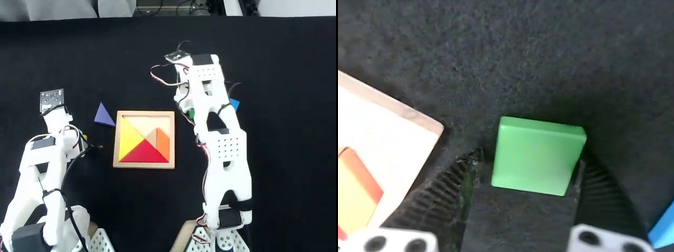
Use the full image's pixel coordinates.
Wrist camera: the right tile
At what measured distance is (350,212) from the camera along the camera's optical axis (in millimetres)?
139

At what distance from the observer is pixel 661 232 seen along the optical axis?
0.132m

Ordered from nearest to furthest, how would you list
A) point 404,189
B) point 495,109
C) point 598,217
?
point 598,217, point 495,109, point 404,189

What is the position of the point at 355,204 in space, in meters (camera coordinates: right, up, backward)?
(-0.082, -0.043, -0.135)

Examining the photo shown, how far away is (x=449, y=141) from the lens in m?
0.116

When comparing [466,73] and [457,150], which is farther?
[457,150]

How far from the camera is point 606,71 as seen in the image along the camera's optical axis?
93 millimetres

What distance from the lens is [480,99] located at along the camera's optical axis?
102mm

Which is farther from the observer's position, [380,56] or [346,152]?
[346,152]

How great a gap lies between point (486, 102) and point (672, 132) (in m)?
0.079

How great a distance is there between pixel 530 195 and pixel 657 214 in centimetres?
6.9

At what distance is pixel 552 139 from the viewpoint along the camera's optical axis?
102 millimetres

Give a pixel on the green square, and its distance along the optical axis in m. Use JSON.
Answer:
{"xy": [539, 159], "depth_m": 0.107}

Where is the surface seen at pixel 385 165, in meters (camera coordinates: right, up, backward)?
(-0.061, -0.020, -0.125)

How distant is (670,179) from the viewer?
0.121 m

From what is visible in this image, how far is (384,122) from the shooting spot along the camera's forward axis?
10.8 centimetres

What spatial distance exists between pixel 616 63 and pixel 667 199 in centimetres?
8.3

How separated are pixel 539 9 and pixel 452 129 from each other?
6.1 centimetres
